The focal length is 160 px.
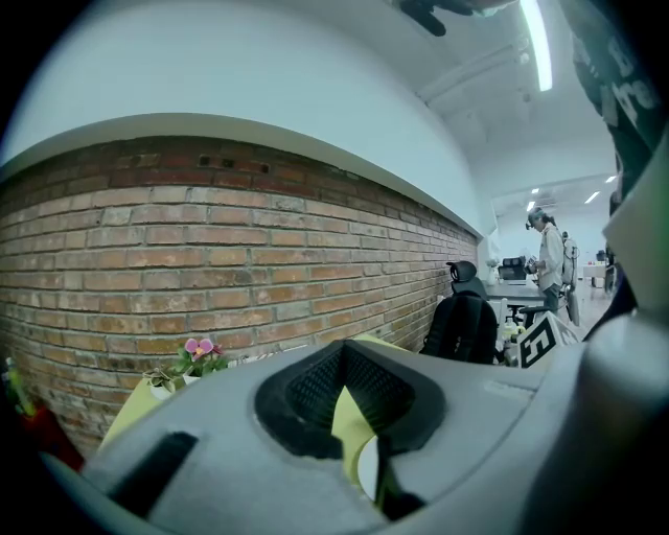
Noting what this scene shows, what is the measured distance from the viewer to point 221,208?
37.4 cm

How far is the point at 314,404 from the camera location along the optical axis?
0.065 meters

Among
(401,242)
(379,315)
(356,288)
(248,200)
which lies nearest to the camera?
(248,200)

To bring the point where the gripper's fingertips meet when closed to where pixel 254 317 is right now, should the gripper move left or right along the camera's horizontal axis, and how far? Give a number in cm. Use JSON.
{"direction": "left", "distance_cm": 25.1}

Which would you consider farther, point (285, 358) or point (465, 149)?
point (465, 149)

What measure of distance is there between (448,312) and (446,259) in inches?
30.15

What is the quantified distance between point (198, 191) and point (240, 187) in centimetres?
12.7

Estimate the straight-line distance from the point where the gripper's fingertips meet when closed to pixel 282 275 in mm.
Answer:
402

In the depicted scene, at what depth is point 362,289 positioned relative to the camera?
0.643 meters

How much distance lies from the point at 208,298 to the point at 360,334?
1.830 feet

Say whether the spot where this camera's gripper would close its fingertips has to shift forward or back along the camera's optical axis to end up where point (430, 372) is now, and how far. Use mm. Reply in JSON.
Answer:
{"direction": "back", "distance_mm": 53}

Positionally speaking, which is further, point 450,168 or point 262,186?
point 450,168

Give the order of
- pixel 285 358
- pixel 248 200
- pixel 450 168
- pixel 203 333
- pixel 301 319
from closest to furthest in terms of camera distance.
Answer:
pixel 285 358 < pixel 203 333 < pixel 248 200 < pixel 301 319 < pixel 450 168

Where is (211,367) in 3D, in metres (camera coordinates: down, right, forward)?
(0.214, -0.265, 0.243)

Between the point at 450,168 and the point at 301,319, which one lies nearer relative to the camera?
the point at 301,319

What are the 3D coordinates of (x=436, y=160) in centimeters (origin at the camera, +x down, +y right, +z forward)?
(-79.3, 73.9, 94.8)

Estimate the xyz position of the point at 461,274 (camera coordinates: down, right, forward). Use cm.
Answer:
(6.3, 85.5, 93.5)

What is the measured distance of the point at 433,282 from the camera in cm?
102.0

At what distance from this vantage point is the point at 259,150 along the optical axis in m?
0.429

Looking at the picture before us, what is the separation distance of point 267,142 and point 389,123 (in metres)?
0.645

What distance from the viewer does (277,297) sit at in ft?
1.496

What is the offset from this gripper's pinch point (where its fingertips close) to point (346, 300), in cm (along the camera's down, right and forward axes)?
(8.2, 2.3, 48.6)

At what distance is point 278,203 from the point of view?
1.542 feet

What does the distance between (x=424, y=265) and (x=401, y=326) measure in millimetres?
427

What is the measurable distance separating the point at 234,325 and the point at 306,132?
59.3 cm

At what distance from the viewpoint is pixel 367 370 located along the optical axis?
0.077m

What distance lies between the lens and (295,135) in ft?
1.217
